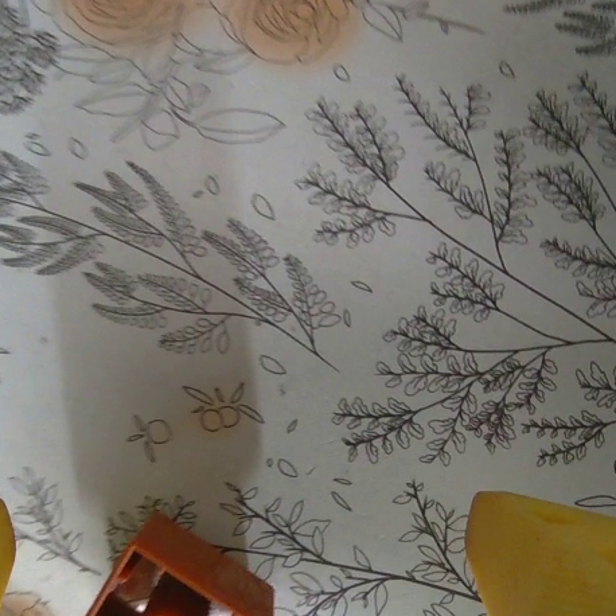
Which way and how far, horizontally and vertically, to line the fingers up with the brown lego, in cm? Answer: 1.4 cm to the left, 2.4 cm down.
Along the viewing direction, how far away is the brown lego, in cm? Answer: 10.7 cm.
